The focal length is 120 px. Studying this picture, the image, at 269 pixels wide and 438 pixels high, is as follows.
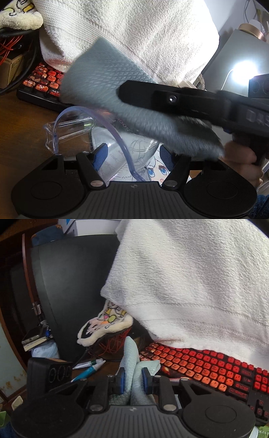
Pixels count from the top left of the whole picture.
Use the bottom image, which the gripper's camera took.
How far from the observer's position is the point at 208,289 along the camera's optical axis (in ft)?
0.69

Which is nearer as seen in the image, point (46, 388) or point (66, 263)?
point (46, 388)

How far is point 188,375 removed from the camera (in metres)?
0.22

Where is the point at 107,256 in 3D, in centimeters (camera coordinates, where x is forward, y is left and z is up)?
(33.9, 8.6, 27.8)

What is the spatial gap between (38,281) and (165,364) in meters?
0.39

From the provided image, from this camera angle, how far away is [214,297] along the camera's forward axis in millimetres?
207

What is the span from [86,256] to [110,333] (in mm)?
257

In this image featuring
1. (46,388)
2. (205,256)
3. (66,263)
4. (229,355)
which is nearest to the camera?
(46,388)

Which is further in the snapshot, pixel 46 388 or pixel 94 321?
pixel 94 321

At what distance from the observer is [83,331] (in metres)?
0.34

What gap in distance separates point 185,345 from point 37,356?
0.42m

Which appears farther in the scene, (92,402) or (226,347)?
(226,347)

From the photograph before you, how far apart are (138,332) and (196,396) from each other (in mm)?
288

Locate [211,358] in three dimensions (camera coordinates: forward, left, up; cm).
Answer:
(23.3, -16.9, -3.7)

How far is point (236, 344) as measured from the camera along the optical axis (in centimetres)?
22.2

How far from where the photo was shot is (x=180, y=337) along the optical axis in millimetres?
283

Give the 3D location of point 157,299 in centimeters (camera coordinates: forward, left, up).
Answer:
(26.7, -5.4, 9.4)

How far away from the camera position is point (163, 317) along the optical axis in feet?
0.93

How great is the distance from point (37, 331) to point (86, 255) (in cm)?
30.3

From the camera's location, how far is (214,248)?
147mm

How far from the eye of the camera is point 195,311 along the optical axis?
0.24m

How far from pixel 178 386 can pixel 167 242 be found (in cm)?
27.5

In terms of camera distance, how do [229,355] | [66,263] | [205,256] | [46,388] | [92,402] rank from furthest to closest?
[66,263]
[229,355]
[205,256]
[46,388]
[92,402]
